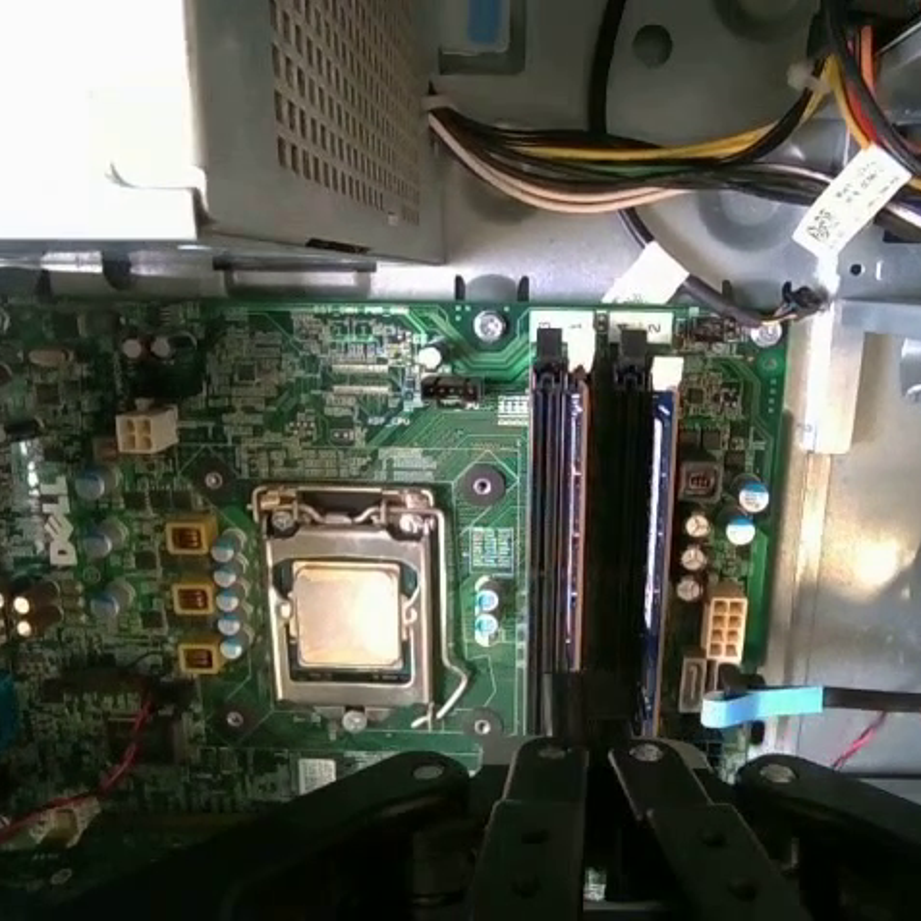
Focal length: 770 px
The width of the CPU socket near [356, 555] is 4.9 centimeters.
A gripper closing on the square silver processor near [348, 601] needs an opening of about 3.0 centimeters.
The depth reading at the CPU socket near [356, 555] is 21.1 centimeters.
